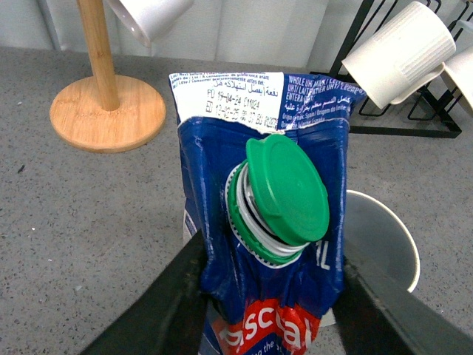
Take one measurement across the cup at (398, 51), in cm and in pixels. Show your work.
Actual size ≈ 9.0 cm
Edges: (379, 28), (425, 83)
Size in the image = √((425 - 379)² + (83 - 28)²) = 72 px
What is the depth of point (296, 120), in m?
0.090
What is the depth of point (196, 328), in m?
0.079
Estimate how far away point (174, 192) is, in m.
0.309
